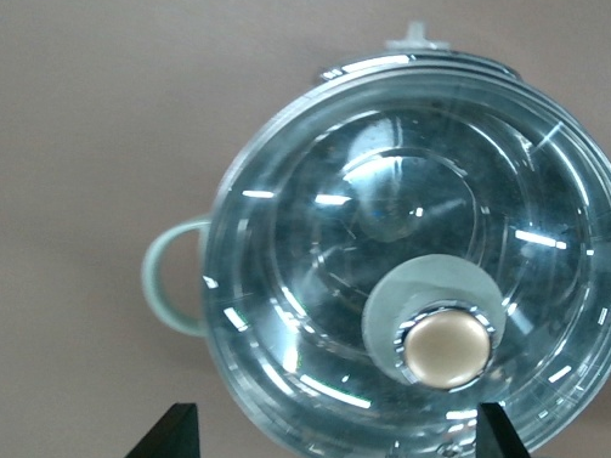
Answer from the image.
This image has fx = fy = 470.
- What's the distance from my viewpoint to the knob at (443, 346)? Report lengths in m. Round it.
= 0.20
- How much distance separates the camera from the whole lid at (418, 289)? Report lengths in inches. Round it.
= 8
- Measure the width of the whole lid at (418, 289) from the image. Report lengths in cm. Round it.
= 24
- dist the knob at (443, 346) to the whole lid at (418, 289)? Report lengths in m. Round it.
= 0.03
